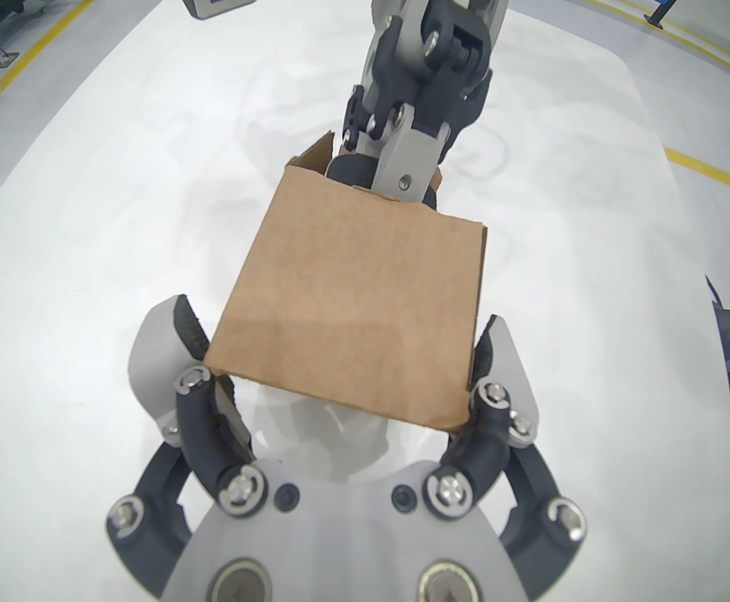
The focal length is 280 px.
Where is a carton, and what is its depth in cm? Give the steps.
Location: (353, 304)
Edges: (251, 247), (478, 305)
Size in pixels = sqrt((478 - 251)^2 + (305 - 247)^2) = 234 px
True size ≈ 8.5 cm
Depth = focal length * true size / size in pixels = 280 * 8.5 / 234 = 10.2 cm
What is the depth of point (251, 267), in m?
0.095
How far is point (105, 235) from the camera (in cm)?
17.4
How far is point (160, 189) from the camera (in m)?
0.189
